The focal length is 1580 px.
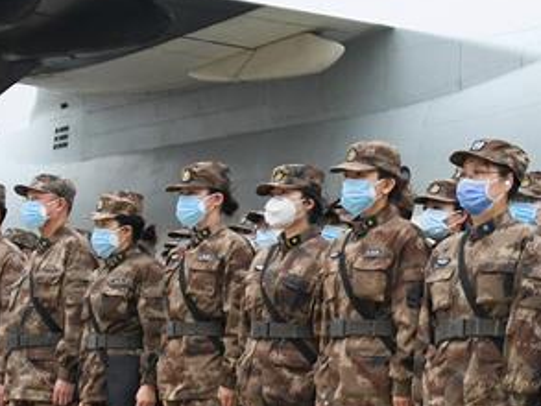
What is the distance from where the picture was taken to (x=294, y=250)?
6.66m

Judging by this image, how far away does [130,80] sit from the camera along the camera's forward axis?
15424mm

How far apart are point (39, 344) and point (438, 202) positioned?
6.90ft

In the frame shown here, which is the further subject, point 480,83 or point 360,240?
point 480,83

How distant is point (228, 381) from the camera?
686cm

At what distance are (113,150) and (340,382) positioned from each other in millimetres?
10455

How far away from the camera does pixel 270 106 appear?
1500cm

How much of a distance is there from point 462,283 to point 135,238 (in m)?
2.31

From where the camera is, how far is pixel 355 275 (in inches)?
244

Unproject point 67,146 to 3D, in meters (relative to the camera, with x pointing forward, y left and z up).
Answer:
(16.68, 2.12, 0.59)

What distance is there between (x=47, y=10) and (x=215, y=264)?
752cm

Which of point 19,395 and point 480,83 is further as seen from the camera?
point 480,83

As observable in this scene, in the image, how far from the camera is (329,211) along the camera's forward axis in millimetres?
8473

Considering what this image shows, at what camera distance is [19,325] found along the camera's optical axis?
7.86m

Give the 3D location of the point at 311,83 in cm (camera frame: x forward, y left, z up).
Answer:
(1462, -38, 110)

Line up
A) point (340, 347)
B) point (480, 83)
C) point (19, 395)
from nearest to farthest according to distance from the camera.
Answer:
point (340, 347)
point (19, 395)
point (480, 83)

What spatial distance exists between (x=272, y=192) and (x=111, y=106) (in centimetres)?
962

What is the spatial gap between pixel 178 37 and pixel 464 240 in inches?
334

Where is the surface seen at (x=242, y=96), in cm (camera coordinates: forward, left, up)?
(1521, 26, 102)

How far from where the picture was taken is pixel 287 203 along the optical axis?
6714mm

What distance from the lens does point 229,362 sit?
6885mm

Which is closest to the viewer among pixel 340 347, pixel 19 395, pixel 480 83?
pixel 340 347

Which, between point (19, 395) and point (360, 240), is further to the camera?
point (19, 395)
